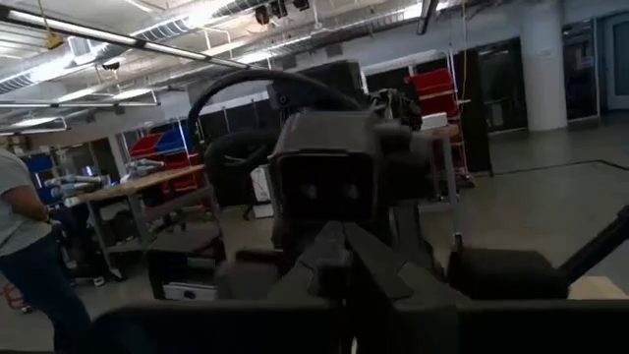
Q1. What's the range from the camera to the spot at pixel (x=329, y=28)? No need to be exact.
A1. 4.6 meters.

Q2. Compare the spot at pixel (x=319, y=260) with the spot at pixel (x=493, y=206): which one is closer to the camera?
A2. The spot at pixel (x=319, y=260) is closer.

Q3. closer to camera: the spot at pixel (x=610, y=35) or the spot at pixel (x=93, y=277)?
A3. The spot at pixel (x=93, y=277) is in front.

